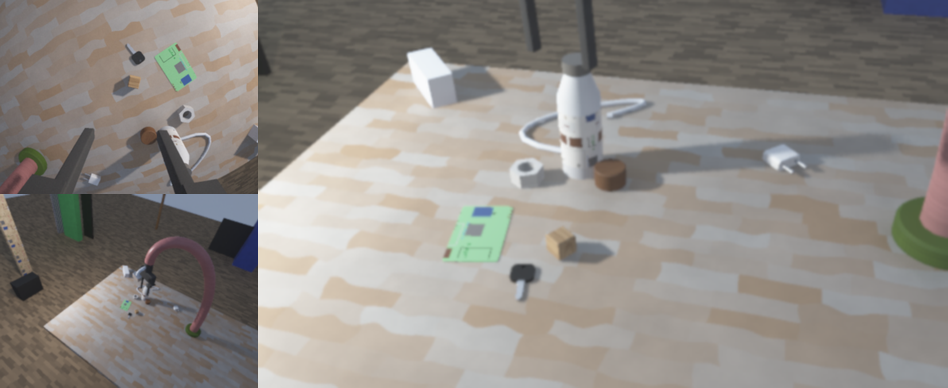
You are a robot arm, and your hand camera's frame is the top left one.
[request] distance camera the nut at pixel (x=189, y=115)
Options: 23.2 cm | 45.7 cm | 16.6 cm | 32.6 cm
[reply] 32.6 cm
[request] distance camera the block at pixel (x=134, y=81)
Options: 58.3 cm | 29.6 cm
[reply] 29.6 cm
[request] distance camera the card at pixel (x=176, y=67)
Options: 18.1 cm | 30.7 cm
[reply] 30.7 cm
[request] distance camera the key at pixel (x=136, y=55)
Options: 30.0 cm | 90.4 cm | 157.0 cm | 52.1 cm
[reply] 30.0 cm
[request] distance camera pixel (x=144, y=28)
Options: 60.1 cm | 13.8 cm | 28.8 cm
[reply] 28.8 cm
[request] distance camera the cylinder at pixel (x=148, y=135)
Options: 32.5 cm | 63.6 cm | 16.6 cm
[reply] 32.5 cm
